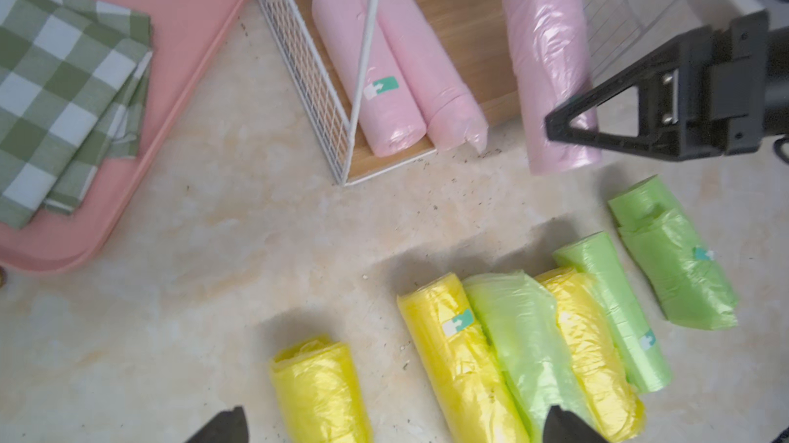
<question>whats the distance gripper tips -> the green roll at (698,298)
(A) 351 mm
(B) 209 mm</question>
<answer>A</answer>
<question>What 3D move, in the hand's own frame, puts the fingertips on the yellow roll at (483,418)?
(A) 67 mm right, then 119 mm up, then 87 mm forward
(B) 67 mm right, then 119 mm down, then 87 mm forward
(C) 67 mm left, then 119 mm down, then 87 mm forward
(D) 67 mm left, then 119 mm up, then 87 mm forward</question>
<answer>B</answer>
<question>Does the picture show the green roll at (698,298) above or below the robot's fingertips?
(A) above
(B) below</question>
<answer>A</answer>
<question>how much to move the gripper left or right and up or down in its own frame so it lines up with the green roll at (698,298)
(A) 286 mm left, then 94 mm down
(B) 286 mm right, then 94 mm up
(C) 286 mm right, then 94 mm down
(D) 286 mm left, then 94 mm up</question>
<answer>C</answer>
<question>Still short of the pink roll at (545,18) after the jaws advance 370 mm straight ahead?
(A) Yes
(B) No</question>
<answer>B</answer>
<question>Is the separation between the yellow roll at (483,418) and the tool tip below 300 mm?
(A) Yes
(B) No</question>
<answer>A</answer>
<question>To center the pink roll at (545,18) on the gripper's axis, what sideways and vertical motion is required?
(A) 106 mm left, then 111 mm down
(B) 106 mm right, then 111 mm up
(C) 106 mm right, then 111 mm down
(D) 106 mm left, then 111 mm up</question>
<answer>B</answer>
